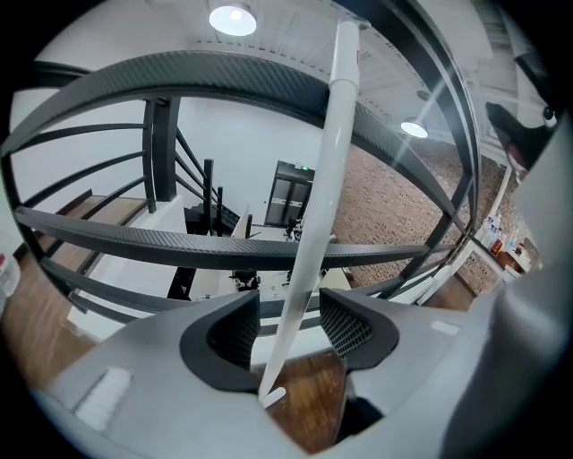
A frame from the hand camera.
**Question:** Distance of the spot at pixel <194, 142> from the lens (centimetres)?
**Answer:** around 376.3 cm

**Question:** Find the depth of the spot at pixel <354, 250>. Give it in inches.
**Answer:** around 9.0 in

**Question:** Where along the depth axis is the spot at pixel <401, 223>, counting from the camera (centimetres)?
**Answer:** around 295.0 cm

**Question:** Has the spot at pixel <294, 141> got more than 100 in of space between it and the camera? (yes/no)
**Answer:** yes

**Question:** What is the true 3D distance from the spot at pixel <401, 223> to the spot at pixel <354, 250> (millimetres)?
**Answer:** around 3990 mm

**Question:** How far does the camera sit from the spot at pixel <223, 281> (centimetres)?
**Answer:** around 340.9 cm

